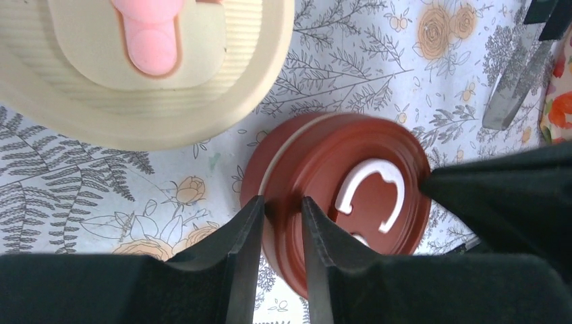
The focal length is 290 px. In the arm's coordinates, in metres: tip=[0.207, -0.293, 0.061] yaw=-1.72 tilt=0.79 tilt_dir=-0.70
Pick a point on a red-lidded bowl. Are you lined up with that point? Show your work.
Red-lidded bowl: at (326, 158)
Going straight down, the gripper lands at: (283, 201)
Offset right in the image ≈ 0.019 m
Offset up in the image ≈ 0.023 m
Image right, in the arm's axes = (cos(yaw), sin(yaw)) = (cos(-1.72), sin(-1.72)) = (-0.149, -0.989)
Image up, in the arm's axes = (-sin(yaw), cos(yaw)) = (0.989, -0.149)
Move = offset right · image right + offset up · image up = 0.019 · (-0.149, -0.989) + 0.023 · (0.989, -0.149) = (0.020, -0.022) m
New position = tip + move = (0.207, -0.293) + (0.020, -0.022) = (0.227, -0.315) m
Distance to move = √(0.020² + (-0.022)²) = 0.030 m
Lined up (within 0.02 m)? 0.030 ≥ 0.02, so no
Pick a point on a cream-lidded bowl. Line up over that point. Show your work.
Cream-lidded bowl: at (161, 117)
Going straight down, the gripper lands at: (283, 201)
Offset right in the image ≈ -0.055 m
Offset up in the image ≈ 0.044 m
Image right, in the arm's axes = (cos(yaw), sin(yaw)) = (cos(-1.72), sin(-1.72)) = (-0.149, -0.989)
Image up, in the arm's axes = (-sin(yaw), cos(yaw)) = (0.989, -0.149)
Move = offset right · image right + offset up · image up = -0.055 · (-0.149, -0.989) + 0.044 · (0.989, -0.149) = (0.052, 0.048) m
New position = tip + move = (0.207, -0.293) + (0.052, 0.048) = (0.259, -0.245) m
Distance to move = √(0.052² + 0.048²) = 0.071 m
Lined up before the move (within 0.02 m)? 0.071 ≥ 0.02, so no
